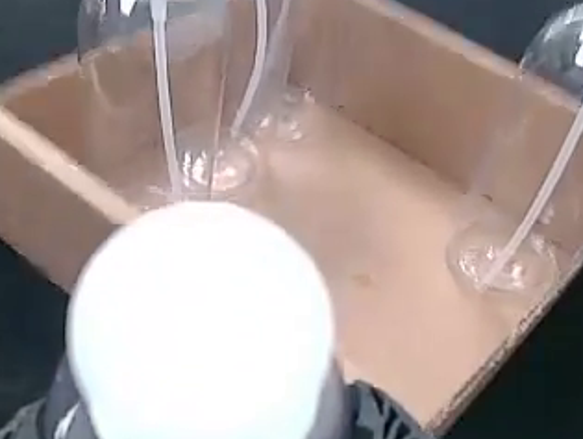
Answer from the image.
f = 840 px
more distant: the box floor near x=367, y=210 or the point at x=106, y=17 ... box floor near x=367, y=210
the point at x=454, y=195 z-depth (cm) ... 31.0
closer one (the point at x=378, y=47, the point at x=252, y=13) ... point at x=252, y=13
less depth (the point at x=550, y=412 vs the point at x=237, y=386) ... point at x=237, y=386
